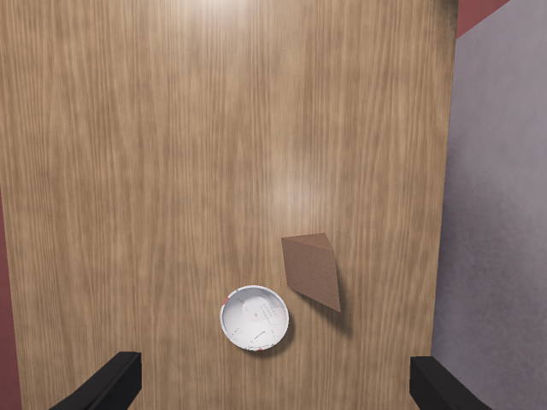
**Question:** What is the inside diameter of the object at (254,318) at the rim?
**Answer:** approx. 0.10 meters

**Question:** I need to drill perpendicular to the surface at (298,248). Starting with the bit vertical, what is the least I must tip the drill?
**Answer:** approx. 57°

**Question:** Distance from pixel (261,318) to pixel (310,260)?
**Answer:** approx. 0.15 meters

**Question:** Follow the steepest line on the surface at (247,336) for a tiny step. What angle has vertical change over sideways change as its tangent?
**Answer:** approx. 49°

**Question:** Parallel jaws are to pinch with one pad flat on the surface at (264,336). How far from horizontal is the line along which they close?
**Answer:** approx. 42°

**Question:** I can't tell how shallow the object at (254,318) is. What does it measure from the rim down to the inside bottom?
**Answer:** approx. 0.03 meters

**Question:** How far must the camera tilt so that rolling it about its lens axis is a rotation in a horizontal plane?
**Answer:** approx. 8°

